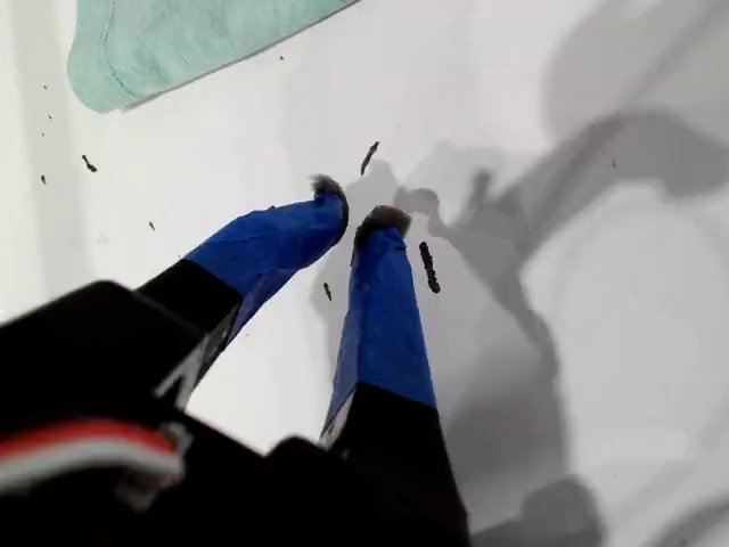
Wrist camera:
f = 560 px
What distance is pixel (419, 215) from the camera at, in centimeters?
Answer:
18.3
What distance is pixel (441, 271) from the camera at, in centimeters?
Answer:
18.4
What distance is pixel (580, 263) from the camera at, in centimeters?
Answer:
16.4
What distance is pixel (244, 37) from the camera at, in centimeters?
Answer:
19.4
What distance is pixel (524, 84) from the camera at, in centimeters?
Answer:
16.1
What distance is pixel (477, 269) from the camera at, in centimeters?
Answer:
17.8
